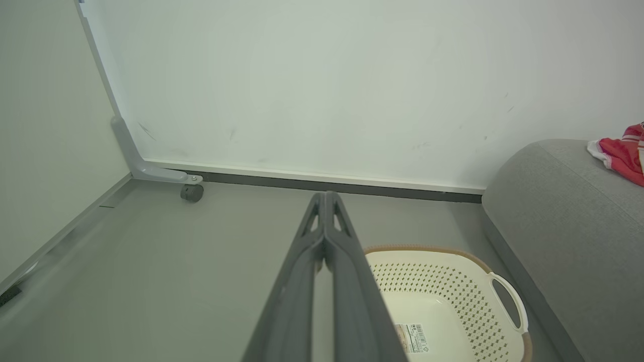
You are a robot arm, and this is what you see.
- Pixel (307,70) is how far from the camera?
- Around 617 millimetres.
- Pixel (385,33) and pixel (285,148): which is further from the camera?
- Pixel (285,148).
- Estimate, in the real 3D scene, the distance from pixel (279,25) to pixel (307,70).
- Around 116 millimetres.
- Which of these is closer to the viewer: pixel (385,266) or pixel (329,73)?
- Pixel (385,266).
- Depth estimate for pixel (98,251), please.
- Around 579 millimetres.
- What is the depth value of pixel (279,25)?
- Around 558 millimetres.
